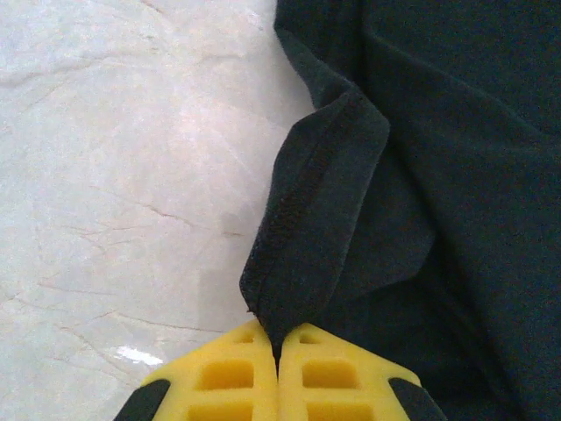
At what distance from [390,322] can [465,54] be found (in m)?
0.146

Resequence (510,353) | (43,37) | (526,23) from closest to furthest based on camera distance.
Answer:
1. (510,353)
2. (43,37)
3. (526,23)

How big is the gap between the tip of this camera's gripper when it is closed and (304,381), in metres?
0.028

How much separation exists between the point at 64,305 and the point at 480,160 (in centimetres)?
20.6

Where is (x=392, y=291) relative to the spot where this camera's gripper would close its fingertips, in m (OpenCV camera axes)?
(0.055, 0.003, 0.072)

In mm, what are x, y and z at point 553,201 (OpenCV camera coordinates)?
(125, -5, 153)

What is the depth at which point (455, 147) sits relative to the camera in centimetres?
15.8

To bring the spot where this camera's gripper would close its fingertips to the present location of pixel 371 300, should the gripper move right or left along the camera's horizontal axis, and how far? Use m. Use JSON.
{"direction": "right", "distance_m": 0.045}

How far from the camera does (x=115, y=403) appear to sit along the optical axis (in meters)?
0.163

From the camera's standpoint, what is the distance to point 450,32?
184 millimetres

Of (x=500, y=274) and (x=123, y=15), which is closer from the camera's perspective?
(x=500, y=274)

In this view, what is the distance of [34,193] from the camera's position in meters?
0.165

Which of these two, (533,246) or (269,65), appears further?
(269,65)

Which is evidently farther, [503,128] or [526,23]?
[526,23]

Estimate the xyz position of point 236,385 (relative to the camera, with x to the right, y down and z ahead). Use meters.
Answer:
(-0.008, 0.037, 0.072)

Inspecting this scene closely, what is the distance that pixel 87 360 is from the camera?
16.3cm

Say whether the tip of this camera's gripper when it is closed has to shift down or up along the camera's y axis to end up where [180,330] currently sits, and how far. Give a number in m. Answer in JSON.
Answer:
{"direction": "down", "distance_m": 0.023}

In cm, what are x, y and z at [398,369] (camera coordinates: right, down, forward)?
(2.4, 3.0, 6.5)

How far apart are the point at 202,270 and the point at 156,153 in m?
0.062

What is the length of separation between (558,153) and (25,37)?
259mm

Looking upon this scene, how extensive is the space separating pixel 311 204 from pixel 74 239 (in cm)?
13.2

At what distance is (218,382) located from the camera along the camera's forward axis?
0.072m

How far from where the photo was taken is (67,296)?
0.164 meters

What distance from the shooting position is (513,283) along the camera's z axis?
148 millimetres

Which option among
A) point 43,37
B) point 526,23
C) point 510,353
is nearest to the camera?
point 510,353

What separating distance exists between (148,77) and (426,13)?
150 millimetres

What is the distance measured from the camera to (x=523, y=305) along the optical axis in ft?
0.479
